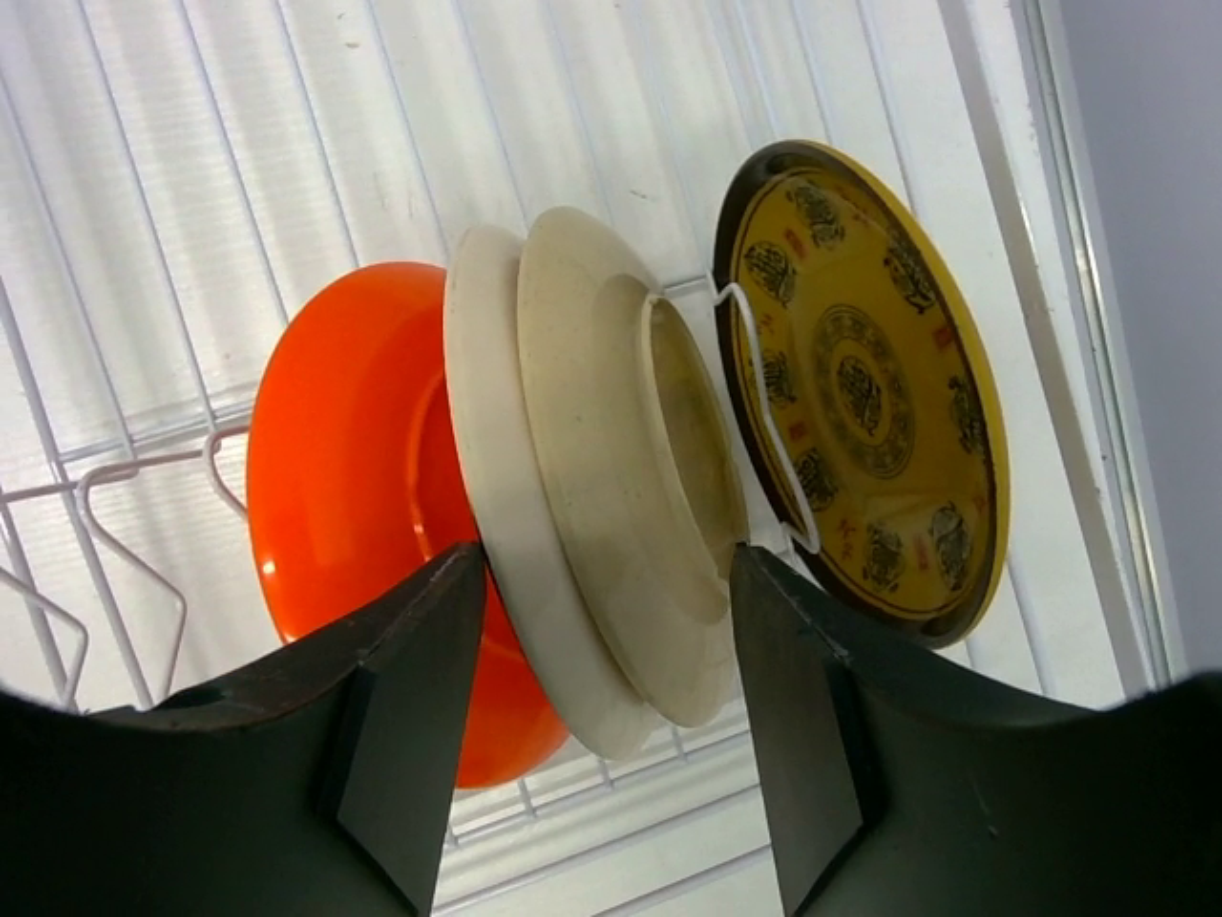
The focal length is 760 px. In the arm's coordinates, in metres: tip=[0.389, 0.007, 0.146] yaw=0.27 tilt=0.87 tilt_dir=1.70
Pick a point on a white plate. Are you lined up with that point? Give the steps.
White plate: at (659, 606)
Going straight down, the gripper lands at: (594, 550)
Offset right in the image ≈ 0.017 m
Offset up in the image ≈ -0.014 m
Image right, in the arm's axes = (cos(yaw), sin(yaw)) = (cos(0.27), sin(0.27)) = (0.964, 0.267)
Image up, in the arm's axes = (-sin(yaw), cos(yaw)) = (-0.267, 0.964)
Move = offset right · image right + offset up · image up = 0.017 · (0.964, 0.267) + (-0.014) · (-0.267, 0.964) = (0.020, -0.009) m
Target = tip + move = (0.389, 0.007) + (0.020, -0.009) = (0.409, -0.002) m
Distance to move = √(0.020² + (-0.009)²) = 0.022 m
Lined up (within 0.02 m)? 0.022 ≥ 0.02, so no
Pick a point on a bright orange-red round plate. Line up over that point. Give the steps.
Bright orange-red round plate: at (354, 478)
Going straight down, the gripper lands at: (594, 550)
Offset right in the image ≈ -0.051 m
Offset up in the image ≈ 0.016 m
Image right, in the arm's axes = (cos(yaw), sin(yaw)) = (cos(0.27), sin(0.27)) = (0.964, 0.267)
Image up, in the arm's axes = (-sin(yaw), cos(yaw)) = (-0.267, 0.964)
Move = offset right · image right + offset up · image up = -0.051 · (0.964, 0.267) + 0.016 · (-0.267, 0.964) = (-0.053, 0.002) m
Target = tip + move = (0.389, 0.007) + (-0.053, 0.002) = (0.336, 0.009) m
Distance to move = √((-0.053)² + 0.002²) = 0.053 m
Already lined up (within 0.02 m)? 0.053 ≥ 0.02, so no
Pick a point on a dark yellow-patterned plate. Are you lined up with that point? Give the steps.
Dark yellow-patterned plate: at (884, 409)
Going straight down, the gripper lands at: (594, 550)
Offset right in the image ≈ 0.089 m
Offset up in the image ≈ 0.033 m
Image right, in the arm's axes = (cos(yaw), sin(yaw)) = (cos(0.27), sin(0.27)) = (0.964, 0.267)
Image up, in the arm's axes = (-sin(yaw), cos(yaw)) = (-0.267, 0.964)
Move = offset right · image right + offset up · image up = 0.089 · (0.964, 0.267) + 0.033 · (-0.267, 0.964) = (0.077, 0.056) m
Target = tip + move = (0.389, 0.007) + (0.077, 0.056) = (0.466, 0.063) m
Distance to move = √(0.077² + 0.056²) = 0.095 m
Lined up (within 0.02 m)? 0.095 ≥ 0.02, so no
